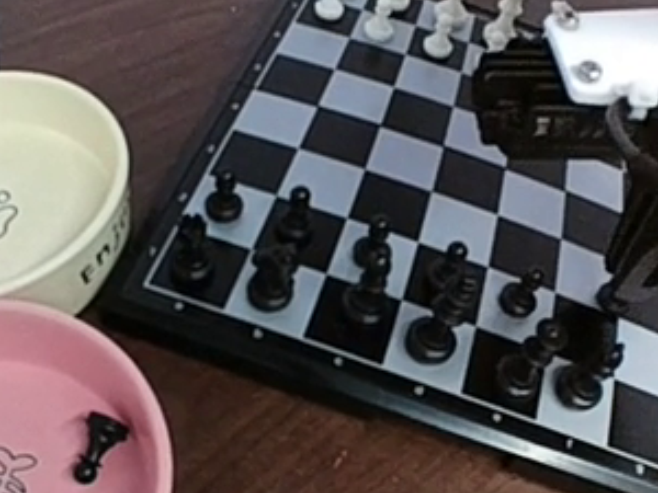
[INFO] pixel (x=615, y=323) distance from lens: 30.4 cm.
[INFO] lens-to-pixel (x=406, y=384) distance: 26.9 cm.
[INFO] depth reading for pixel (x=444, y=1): 41.7 cm.
